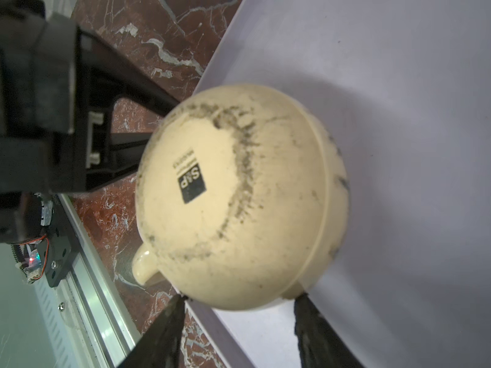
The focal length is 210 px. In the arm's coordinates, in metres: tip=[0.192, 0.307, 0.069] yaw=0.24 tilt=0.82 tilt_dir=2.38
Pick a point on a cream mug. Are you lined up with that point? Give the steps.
Cream mug: at (243, 187)
Where the gripper would land if it went straight down: (234, 304)
Error right in the image: about 0.018 m
Error up in the image: about 0.045 m
Image right, in the arm's axes = (cos(yaw), sin(yaw)) = (cos(0.24), sin(0.24)) = (0.971, 0.238)
Image up, in the arm's axes = (-sin(yaw), cos(yaw)) = (-0.238, 0.971)
Move = error right * image right + error up * image up = 0.018 * (0.971, 0.238) + 0.045 * (-0.238, 0.971) = (0.007, 0.048) m
Goal = tip + move = (0.192, 0.307) + (0.007, 0.048) = (0.199, 0.355) m
Length of the move = sqrt(0.007^2 + 0.048^2) = 0.049 m
Lined up (within 0.02 m)? 0.049 >= 0.02, so no
